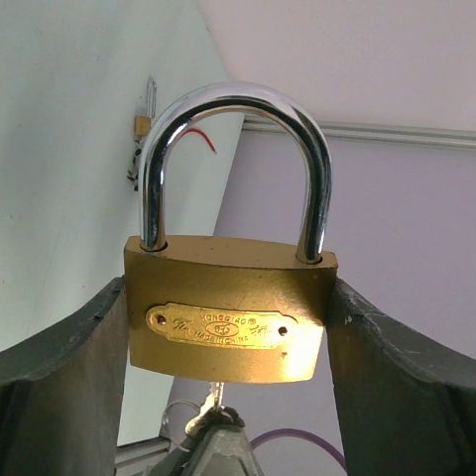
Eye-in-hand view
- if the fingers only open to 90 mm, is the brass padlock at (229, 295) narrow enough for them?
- Yes
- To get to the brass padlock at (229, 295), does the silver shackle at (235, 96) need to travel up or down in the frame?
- Down
